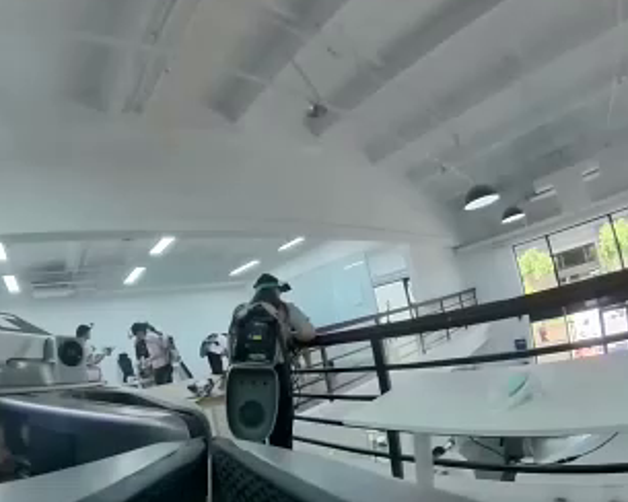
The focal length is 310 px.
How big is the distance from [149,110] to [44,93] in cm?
112.1

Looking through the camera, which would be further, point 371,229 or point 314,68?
point 371,229

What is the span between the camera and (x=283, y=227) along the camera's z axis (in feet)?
13.626

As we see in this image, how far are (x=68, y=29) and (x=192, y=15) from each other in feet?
3.328

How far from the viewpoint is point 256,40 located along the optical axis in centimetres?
287.2

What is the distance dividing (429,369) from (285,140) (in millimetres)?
3749

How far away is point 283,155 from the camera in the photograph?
4.428 m

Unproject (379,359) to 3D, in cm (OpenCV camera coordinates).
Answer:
(41.0, 62.6, 183.8)

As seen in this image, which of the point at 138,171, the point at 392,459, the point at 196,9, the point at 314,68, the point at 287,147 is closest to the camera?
the point at 392,459

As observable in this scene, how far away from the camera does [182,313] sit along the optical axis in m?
7.352

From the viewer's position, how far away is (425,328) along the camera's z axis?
163.1cm

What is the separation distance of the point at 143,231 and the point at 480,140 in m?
6.300

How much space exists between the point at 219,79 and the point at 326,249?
511.1 centimetres

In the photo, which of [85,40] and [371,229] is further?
[371,229]

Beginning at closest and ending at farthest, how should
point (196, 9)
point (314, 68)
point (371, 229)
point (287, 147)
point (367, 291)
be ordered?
1. point (196, 9)
2. point (314, 68)
3. point (287, 147)
4. point (371, 229)
5. point (367, 291)

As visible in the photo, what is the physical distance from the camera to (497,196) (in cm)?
460.9

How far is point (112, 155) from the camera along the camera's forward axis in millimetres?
2615

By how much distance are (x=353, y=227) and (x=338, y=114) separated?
1.764 m

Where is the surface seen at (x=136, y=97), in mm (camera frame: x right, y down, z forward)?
(-1619, -1582, 2609)

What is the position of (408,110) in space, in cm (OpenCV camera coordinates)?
(156.1, -221.6, 500.4)

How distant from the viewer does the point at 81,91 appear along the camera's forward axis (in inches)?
92.64

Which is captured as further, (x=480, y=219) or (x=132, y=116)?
(x=480, y=219)

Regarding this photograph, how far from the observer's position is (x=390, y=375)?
186.8 centimetres
